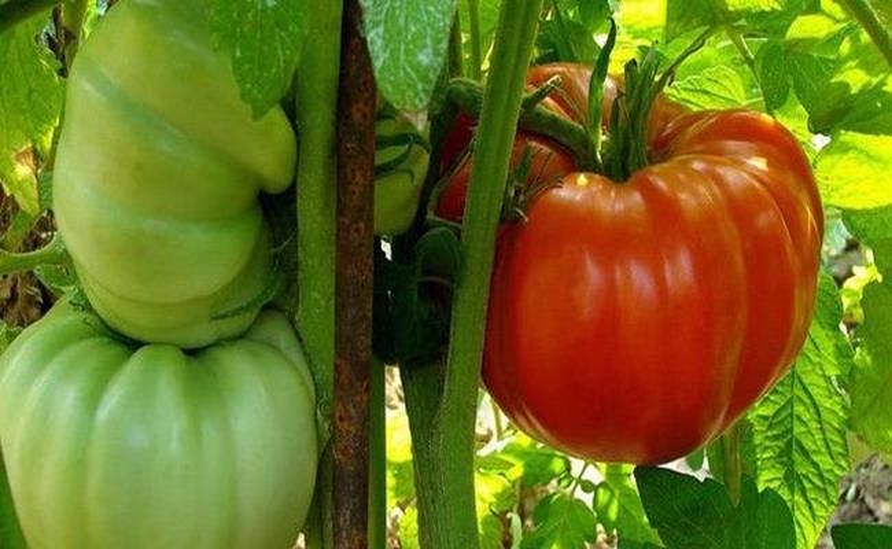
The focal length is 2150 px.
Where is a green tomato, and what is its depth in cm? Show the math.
Position in the image: (397, 172)
Edges: (395, 234), (400, 113)
Apparent size = √((400 − 395)² + (234 − 113)²) = 121 px
Actual size ≈ 3.4 cm
Distance = focal length × actual size / apparent size = 2150 × 3.4 / 121 = 60.4 cm
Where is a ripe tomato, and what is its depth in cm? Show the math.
Position in the image: (656, 290)
Edges: (522, 427), (799, 147)
Apparent size = √((799 − 522)² + (427 − 147)²) = 394 px
Actual size ≈ 11.1 cm
Distance = focal length × actual size / apparent size = 2150 × 11.1 / 394 = 60.6 cm
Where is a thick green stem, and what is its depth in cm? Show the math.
Position in the image: (531, 121)
Edges: (449, 84), (597, 154)
Apparent size = √((597 − 449)² + (154 − 84)²) = 164 px
Actual size ≈ 4.8 cm
Distance = focal length × actual size / apparent size = 2150 × 4.8 / 164 = 62.9 cm
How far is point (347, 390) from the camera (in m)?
0.580
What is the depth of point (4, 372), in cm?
59.7
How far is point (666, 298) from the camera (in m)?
0.597
